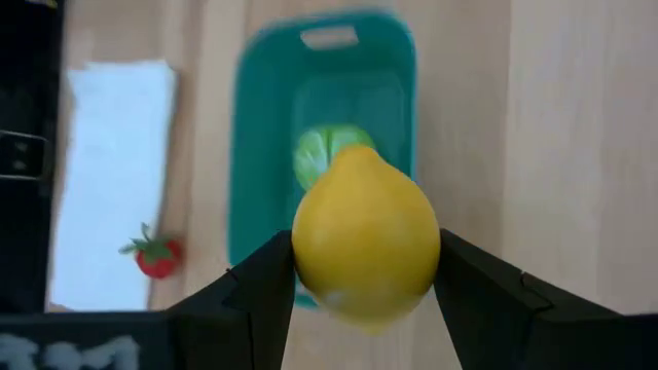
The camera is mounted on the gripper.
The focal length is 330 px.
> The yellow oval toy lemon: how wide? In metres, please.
about 0.041 m
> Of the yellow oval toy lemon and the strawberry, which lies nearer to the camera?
the yellow oval toy lemon
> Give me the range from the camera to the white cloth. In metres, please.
about 0.295 m
